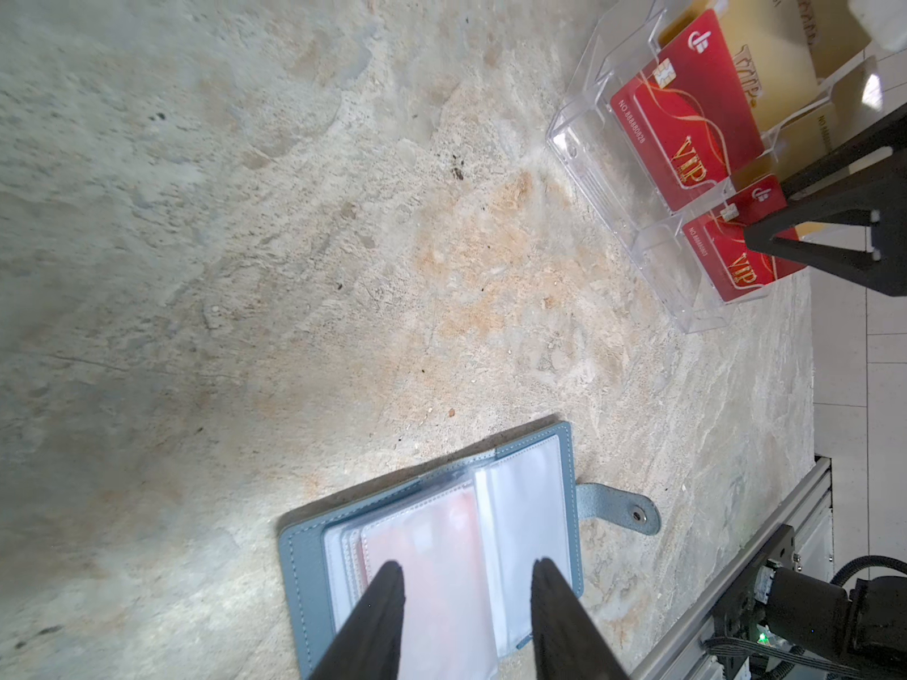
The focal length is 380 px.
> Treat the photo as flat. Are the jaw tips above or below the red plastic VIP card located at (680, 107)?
In the photo, the jaw tips are below the red plastic VIP card located at (680, 107).
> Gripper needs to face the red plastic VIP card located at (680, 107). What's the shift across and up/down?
12.4 cm to the right and 11.2 cm up to line up with the red plastic VIP card located at (680, 107).
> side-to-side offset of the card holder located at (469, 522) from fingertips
From here, 0.3 cm to the right.
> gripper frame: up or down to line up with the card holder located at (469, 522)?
To aim directly at the card holder located at (469, 522), the end effector must shift, in its own frame, down.
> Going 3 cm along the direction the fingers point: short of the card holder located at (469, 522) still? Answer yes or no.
Yes.
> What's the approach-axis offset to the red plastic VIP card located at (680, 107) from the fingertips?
18.8 cm more.
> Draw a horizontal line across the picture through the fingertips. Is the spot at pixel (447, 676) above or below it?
The spot at pixel (447, 676) appears below the fingertips in the picture.
